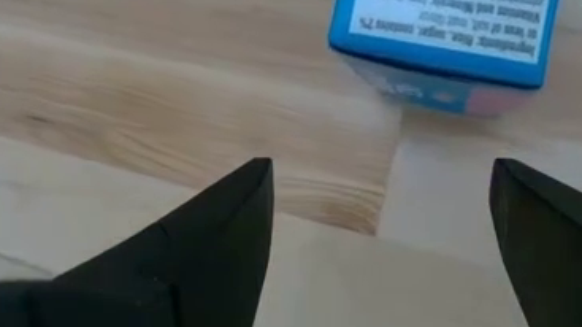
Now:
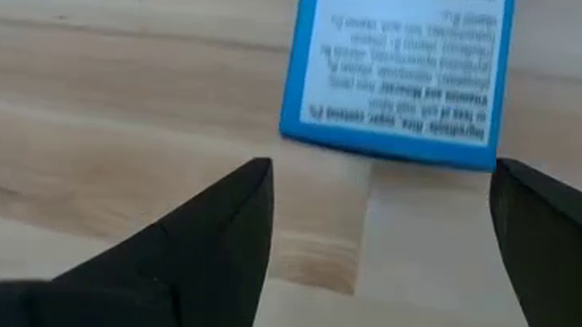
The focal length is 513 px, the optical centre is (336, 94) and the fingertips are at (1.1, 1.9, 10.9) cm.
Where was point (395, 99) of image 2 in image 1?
[446, 13]
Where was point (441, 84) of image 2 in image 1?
[494, 0]
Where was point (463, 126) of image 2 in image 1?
[514, 41]
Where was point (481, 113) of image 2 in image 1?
[532, 30]
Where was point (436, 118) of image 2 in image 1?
[487, 33]
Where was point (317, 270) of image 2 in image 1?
[341, 211]
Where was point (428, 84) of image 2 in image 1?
[481, 0]
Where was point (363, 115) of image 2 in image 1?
[413, 28]
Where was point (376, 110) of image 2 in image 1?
[426, 23]
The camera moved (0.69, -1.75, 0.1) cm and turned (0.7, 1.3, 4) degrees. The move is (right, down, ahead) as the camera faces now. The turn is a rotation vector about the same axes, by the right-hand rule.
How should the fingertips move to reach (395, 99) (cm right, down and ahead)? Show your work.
In image 1: (446, 13)
Lens distortion: small
Corrected for the turn = (446, 13) rotated by (-0.7, -1.3, -4) degrees = (428, 13)
Parallax in y = 13 - 99 = -86 px
Pixels from centre = 13 - 94 = -81 px
Depth = (focal length * move down - pixels from centre * move ahead) / parallax = (513 * (-1.75) - (-81) * 0.1) / (-86) = (-897.75 - (-8.1)) / (-86) = -889.65 / (-86) = 10.3 cm
Right of the camera = (x - centre x) * depth / focal length = (395 - 336) * 10.3 / 513 = 1.2 cm
Down from the camera = (y - centre y) * depth / focal length = (99 - 94) * 10.3 / 513 = 0.1 cm
From the fingertips = (right, down, depth) - fingertips = (1.2, 0.1, 10.3) - (1.1, 1.9, 10.9) = (0.1, -1.8, -0.6) cm
Is that point where the fingertips would close? no
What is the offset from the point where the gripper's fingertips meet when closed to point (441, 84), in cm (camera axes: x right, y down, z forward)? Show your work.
In image 1: (494, 0)
Lens distortion: small
Corrected for the turn = (494, 0) rotated by (-0.7, -1.3, -4) degrees = (474, -3)
Parallax in y = -3 - 84 = -87 px
Pixels from centre = -3 - 94 = -97 px
Depth = (focal length * move down - pixels from centre * move ahead) / parallax = (513 * (-1.75) - (-97) * 0.1) / (-87) = (-897.75 - (-9.7)) / (-87) = -888.05 / (-87) = 10.2 cm
Right of the camera = (x - centre x) * depth / focal length = (441 - 336) * 10.2 / 513 = 2.1 cm
Down from the camera = (y - centre y) * depth / focal length = (84 - 94) * 10.2 / 513 = -0.2 cm
From the fingertips = (right, down, depth) - fingertips = (2.1, -0.2, 10.2) - (1.1, 1.9, 10.9) = (1.0, -2.1, -0.7) cm
Is that point where the fingertips would close? no
